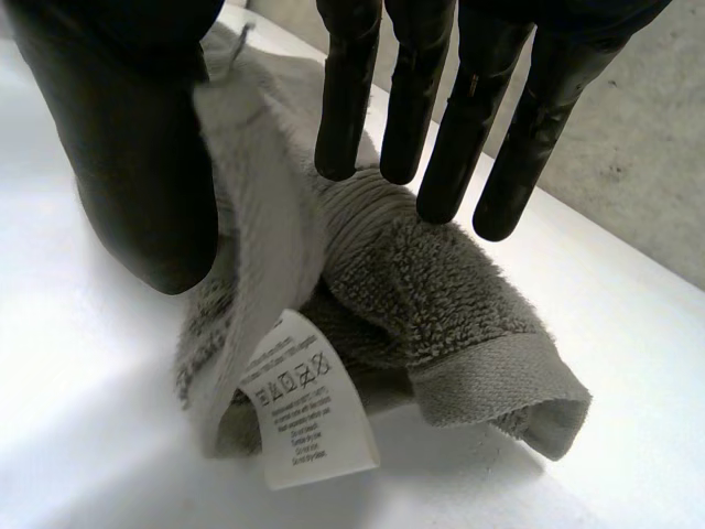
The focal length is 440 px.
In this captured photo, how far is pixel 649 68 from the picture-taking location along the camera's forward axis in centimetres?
56.6

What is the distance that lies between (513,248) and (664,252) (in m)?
0.306

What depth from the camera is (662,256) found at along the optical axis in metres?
0.608

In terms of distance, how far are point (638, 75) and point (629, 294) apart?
0.311 metres

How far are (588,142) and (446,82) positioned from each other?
0.241m

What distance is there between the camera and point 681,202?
580 mm

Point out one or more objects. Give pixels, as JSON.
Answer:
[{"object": "white care label", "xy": [308, 413]}]

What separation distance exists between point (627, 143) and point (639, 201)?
0.082m

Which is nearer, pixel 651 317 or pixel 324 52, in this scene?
pixel 651 317

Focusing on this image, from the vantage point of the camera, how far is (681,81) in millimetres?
551

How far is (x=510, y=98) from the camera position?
66.4 centimetres

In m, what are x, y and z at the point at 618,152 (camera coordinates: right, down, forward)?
(0.381, -0.153, 0.607)

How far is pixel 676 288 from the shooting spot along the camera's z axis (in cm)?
54.8

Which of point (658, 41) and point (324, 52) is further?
point (324, 52)

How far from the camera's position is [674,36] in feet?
1.787

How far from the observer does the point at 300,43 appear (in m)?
0.839

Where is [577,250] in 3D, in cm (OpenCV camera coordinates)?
(28.0, -1.3, 52.8)
